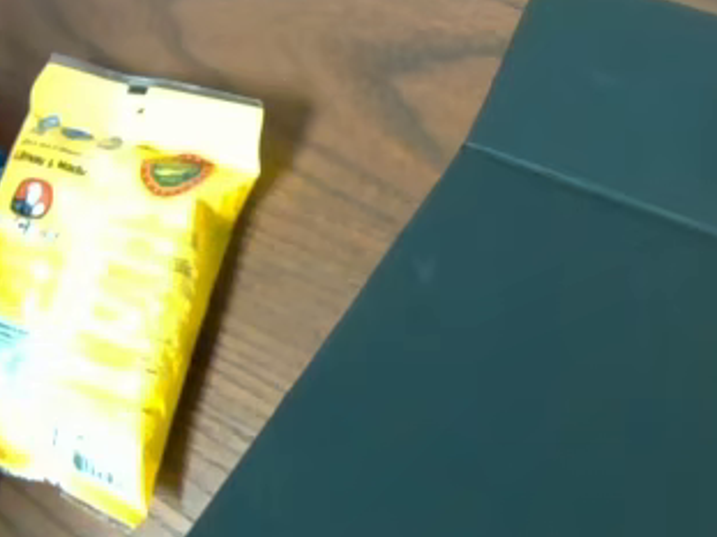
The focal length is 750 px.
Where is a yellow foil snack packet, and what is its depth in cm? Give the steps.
Location: (132, 167)
Endpoints: (29, 477), (158, 81)
Size in the image = sqrt((158 - 29)^2 + (477 - 81)^2) = 416 px
Physical size: about 16.9 cm
Distance = focal length * physical size / size in the image = 750 * 16.9 / 416 = 30.5 cm
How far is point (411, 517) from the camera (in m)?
0.21
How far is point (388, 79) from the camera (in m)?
0.30
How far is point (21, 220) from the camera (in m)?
0.29
